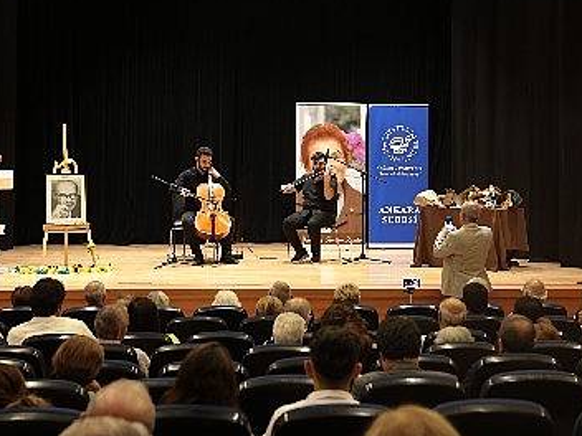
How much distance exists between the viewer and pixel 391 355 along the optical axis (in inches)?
235

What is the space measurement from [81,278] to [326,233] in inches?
213

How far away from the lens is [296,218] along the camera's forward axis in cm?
1696

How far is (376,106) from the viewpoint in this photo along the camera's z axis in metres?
20.1

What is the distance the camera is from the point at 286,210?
2240cm

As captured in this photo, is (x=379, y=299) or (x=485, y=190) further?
(x=485, y=190)

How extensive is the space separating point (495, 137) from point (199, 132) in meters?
5.67

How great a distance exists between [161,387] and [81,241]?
16715 millimetres

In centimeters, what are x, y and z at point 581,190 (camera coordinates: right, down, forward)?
(354, -33, 1617)

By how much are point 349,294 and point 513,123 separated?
373 inches

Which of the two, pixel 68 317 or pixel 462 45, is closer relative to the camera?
pixel 68 317

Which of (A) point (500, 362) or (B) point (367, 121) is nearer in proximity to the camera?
(A) point (500, 362)

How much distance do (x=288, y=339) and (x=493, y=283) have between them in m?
7.32

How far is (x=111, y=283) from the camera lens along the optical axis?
14.1 m

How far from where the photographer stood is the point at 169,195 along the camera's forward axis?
22473mm

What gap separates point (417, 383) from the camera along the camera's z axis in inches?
199

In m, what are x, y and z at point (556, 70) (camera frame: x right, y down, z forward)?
(3.49, -1.95, 17.50)

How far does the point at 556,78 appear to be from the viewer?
17.5m

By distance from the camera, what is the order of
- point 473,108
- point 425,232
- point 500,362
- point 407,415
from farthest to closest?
point 473,108
point 425,232
point 500,362
point 407,415

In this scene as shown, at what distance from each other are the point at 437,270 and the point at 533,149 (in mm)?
3023

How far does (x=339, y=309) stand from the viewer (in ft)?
23.9

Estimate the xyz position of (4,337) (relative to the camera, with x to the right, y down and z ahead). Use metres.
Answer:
(-1.66, 0.70, 7.87)

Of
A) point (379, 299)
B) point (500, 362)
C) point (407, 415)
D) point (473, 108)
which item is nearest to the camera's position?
point (407, 415)
